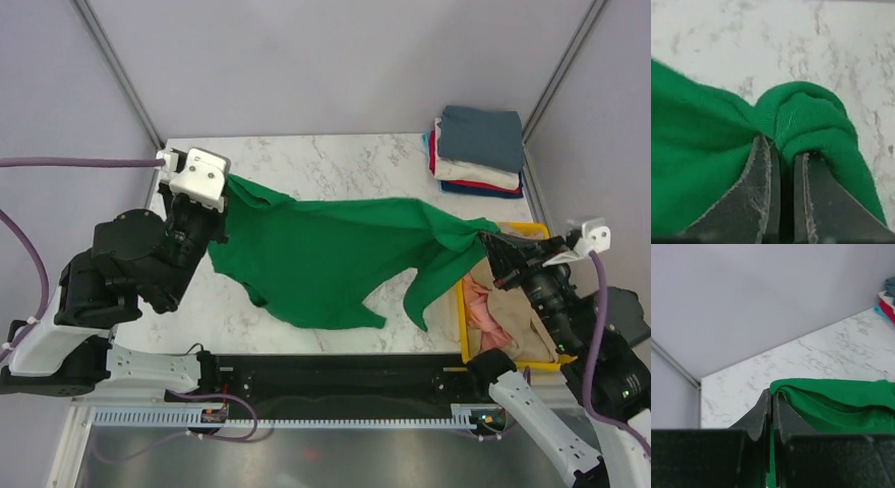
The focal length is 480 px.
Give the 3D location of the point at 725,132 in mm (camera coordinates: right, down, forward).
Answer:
(-15, 3, 156)

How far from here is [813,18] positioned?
866 millimetres

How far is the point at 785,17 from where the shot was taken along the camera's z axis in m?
0.892

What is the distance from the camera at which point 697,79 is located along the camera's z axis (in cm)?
83.8

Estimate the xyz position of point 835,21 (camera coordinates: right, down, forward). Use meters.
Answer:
(0.111, -0.179, 0.843)

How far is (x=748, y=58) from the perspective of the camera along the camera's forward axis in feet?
2.749

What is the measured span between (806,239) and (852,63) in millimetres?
704

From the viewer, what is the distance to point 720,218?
8.8cm

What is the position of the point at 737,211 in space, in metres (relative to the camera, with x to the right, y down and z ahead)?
(-0.006, 0.016, 0.091)

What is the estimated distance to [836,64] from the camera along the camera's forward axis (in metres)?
0.768

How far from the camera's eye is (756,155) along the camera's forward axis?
0.415 feet

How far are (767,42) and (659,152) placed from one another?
2.319ft

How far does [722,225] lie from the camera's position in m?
0.085

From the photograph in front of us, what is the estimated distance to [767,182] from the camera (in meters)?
0.106

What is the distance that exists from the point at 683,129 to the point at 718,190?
2.3 cm
